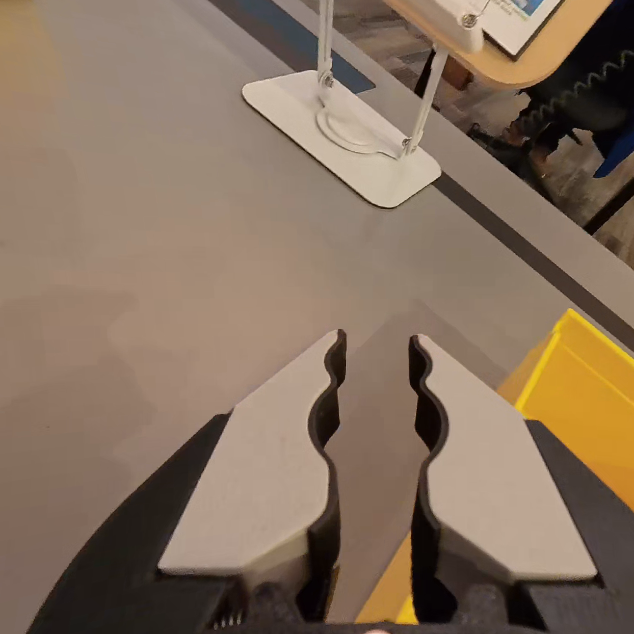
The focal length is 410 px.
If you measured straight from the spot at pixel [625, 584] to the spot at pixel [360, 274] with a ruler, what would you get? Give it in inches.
14 inches
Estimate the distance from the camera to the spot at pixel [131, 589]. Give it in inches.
2 inches
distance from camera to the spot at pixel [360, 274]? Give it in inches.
16 inches
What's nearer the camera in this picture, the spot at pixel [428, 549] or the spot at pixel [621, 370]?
the spot at pixel [428, 549]
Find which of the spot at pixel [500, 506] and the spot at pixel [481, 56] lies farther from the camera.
the spot at pixel [481, 56]
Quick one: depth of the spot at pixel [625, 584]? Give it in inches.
2 inches
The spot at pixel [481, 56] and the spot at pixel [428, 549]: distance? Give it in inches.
17 inches
